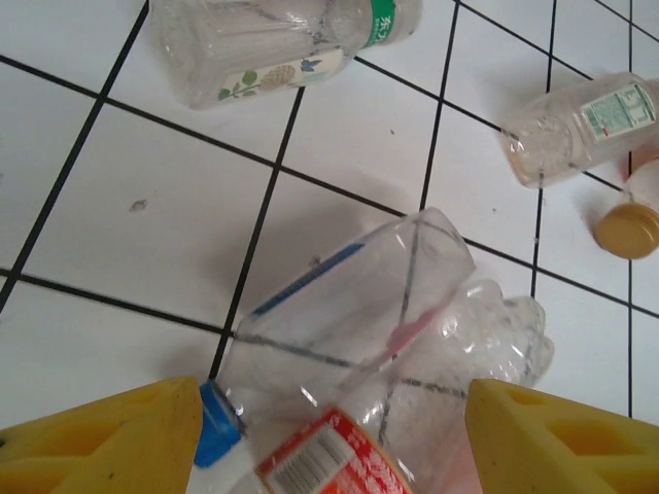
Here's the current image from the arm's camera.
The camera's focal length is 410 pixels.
In which direction, leftward or rightward from the camera, would a sideways sweep of the green label at (625, 110) bring it into contact with the blue label at (353, 247)?
[A] rightward
[B] leftward
Answer: [B]
From the camera's view, does the green label at (625, 110) add to the count of things on the gripper's left side?
[A] yes
[B] no
Answer: [B]
